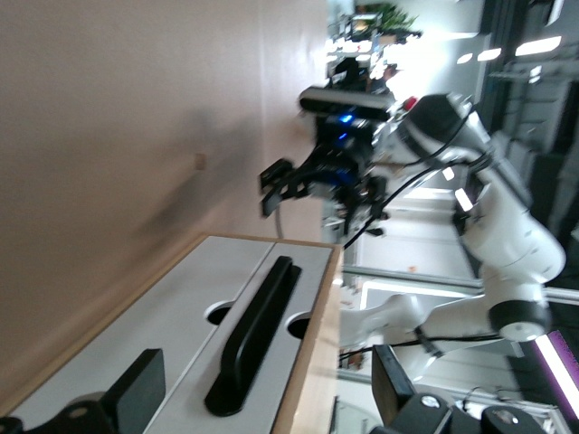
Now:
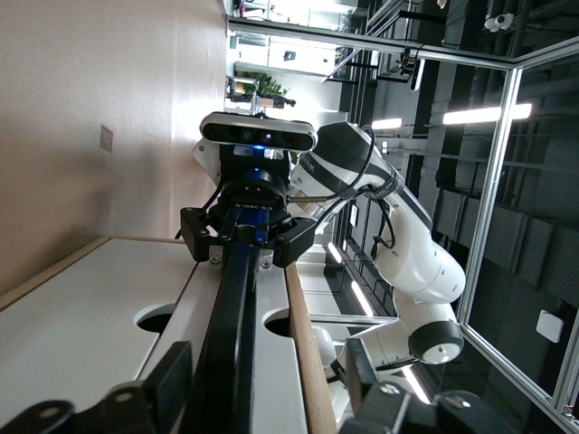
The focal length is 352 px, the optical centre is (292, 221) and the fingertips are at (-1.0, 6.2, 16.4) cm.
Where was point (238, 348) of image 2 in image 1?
[241, 351]
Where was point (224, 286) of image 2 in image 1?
[261, 291]
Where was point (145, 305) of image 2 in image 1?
[215, 301]
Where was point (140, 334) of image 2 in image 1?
[205, 326]
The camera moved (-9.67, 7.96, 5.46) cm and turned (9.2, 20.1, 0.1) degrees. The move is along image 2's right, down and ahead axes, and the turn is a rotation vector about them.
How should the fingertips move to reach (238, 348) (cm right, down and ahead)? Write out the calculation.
Same point in image 1: (241, 351)
Lens distortion: small
Corrected for the turn = (241, 351) rotated by (-9.2, -20.1, -0.1) degrees = (91, 443)
Disparity in x = 91 - 238 = -147 px
Pixels from centre = 91 - 292 = -201 px
Depth = (focal length * move right - pixels from centre * move ahead) / disparity = (352 * (-9.67) - (-201) * 5.46) / (-147) = (-3403.84 - (-1097.46)) / (-147) = -2306.38 / (-147) = 15.7 cm
Right of the camera = (x - centre x) * depth / focal length = (238 - 292) * 15.7 / 352 = -2.4 cm
Down from the camera = (y - centre y) * depth / focal length = (348 - 221) * 15.7 / 352 = 5.7 cm
From the fingertips = (right, down, depth) - fingertips = (-2.4, 5.7, 15.7) - (-1.0, 6.2, 16.4) = (-1.4, -0.5, -0.7) cm
Would the fingertips close on that exact spot? yes
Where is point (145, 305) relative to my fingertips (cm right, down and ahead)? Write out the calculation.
Same point in image 1: (215, 301)
Lens distortion: small
Corrected for the turn = (215, 301) rotated by (-9.2, -20.1, -0.1) degrees = (59, 383)
Disparity in x = 59 - 145 = -86 px
Pixels from centre = 59 - 292 = -233 px
Depth = (focal length * move right - pixels from centre * move ahead) / disparity = (352 * (-9.67) - (-233) * 5.46) / (-86) = (-3403.84 - (-1272.18)) / (-86) = -2131.66 / (-86) = 24.8 cm
Right of the camera ~ -10.5 cm
Down from the camera ~ 6.0 cm
From the fingertips = (right, down, depth) - fingertips = (-10.5, 6.0, 24.8) - (-1.0, 6.2, 16.4) = (-9.5, -0.2, 8.4) cm
Would the fingertips close on that exact spot? no
